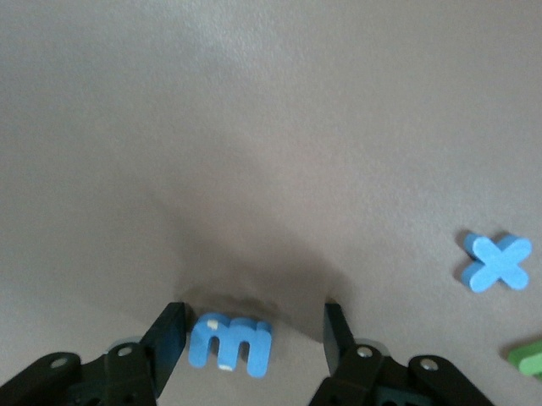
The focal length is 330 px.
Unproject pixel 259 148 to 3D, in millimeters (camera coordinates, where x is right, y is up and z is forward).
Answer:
(-6, 25, 140)

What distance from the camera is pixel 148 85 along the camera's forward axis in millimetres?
138

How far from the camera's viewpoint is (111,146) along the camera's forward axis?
14.2cm

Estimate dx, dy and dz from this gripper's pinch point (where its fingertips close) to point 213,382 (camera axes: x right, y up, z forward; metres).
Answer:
(-0.018, -0.022, -0.008)

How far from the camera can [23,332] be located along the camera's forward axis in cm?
15.6

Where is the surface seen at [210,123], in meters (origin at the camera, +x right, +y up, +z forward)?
(-0.027, 0.035, 0.139)

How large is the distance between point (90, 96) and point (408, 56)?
13.4cm

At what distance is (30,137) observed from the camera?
0.143m

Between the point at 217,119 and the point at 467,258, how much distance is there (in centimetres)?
12.4

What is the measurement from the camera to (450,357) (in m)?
0.150

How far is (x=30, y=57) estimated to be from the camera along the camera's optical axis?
0.453ft

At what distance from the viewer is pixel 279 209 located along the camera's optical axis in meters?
0.143

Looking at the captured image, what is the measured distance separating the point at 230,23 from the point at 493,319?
0.565 feet

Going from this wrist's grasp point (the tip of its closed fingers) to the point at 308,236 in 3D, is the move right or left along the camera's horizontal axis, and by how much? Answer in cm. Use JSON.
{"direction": "right", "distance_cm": 2.6}

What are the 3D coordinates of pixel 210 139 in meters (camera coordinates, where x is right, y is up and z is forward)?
(-0.027, 0.029, 0.140)

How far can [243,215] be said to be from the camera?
0.144 metres

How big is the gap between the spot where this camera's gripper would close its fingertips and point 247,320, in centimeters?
1.8

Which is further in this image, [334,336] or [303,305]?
[303,305]

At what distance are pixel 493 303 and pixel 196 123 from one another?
153 millimetres

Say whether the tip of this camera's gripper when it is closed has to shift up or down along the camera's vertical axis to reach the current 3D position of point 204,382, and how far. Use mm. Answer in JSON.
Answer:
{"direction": "down", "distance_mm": 23}

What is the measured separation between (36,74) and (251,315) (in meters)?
0.141

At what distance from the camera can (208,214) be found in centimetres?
14.5

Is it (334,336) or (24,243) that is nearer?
(334,336)

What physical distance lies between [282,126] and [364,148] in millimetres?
36
